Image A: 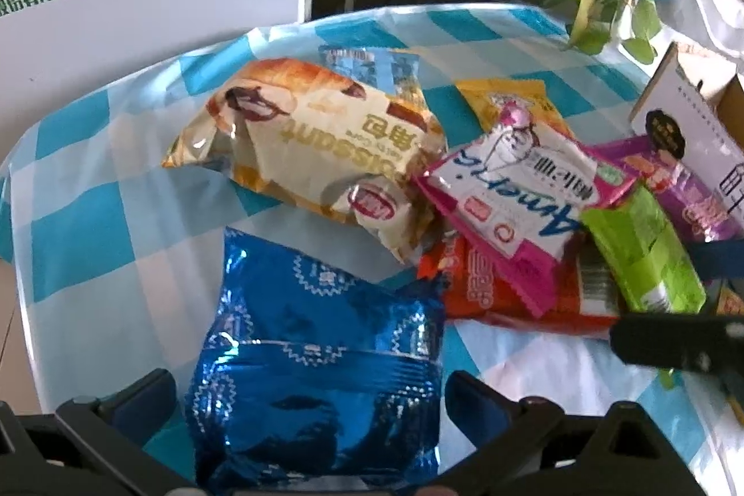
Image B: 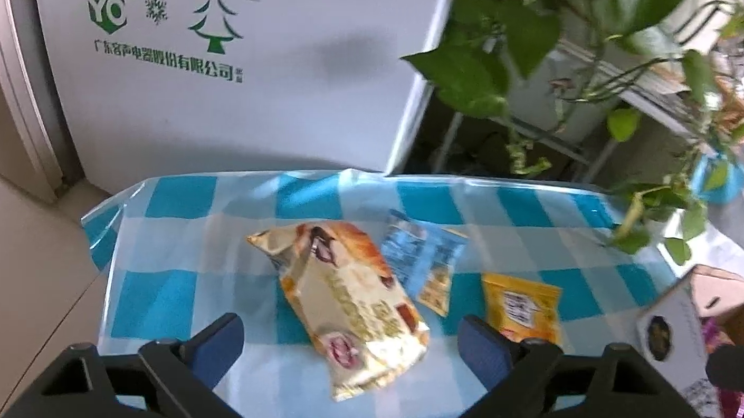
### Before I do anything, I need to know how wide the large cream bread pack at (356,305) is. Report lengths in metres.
0.061 m or so.

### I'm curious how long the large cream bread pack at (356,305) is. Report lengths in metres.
Best guess, 0.108 m.

